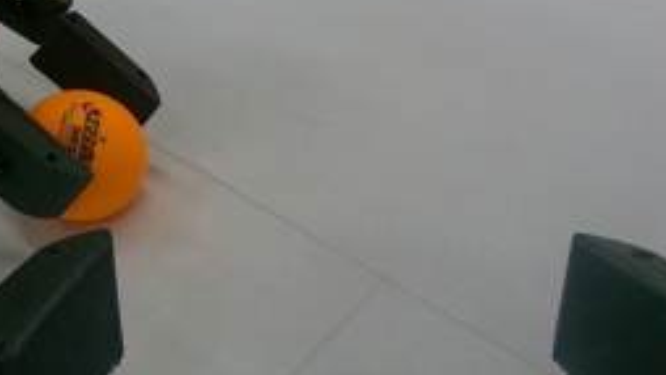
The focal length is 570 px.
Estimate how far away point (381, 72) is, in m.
0.243
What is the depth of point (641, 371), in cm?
7.7
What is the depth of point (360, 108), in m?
0.226
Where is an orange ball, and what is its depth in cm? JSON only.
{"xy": [82, 116], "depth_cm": 16.4}
